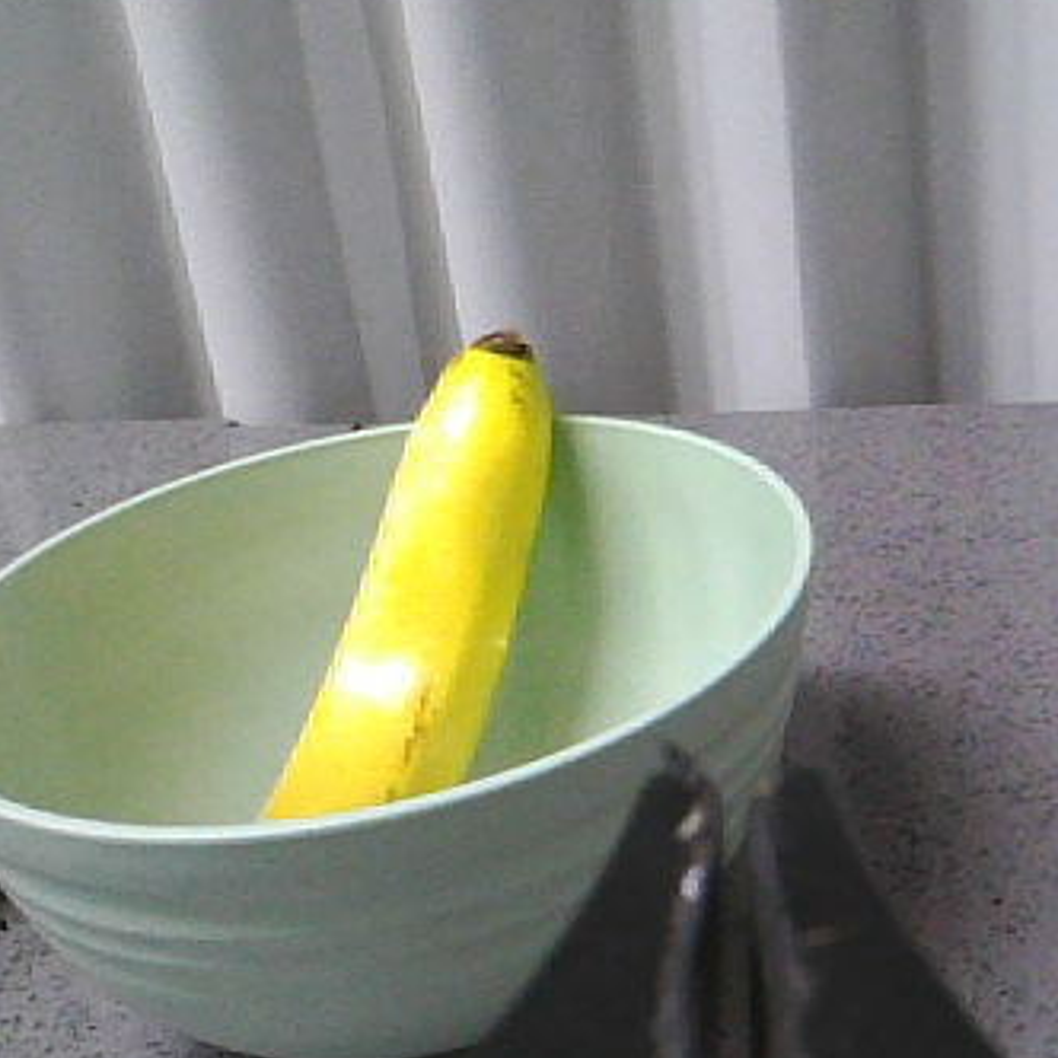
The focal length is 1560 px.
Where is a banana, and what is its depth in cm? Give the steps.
Location: (406, 696)
Edges: (368, 566), (514, 623)
Apparent size = sqrt((514 - 368)^2 + (623 - 566)^2) = 157 px
Real size ≈ 4.0 cm
Depth = focal length * real size / apparent size = 1560 * 4.0 / 157 = 39.7 cm
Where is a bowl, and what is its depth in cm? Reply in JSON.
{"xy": [109, 702], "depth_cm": 38.6}
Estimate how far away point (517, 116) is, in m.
0.697
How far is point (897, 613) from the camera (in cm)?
52.1
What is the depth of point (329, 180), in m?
0.745
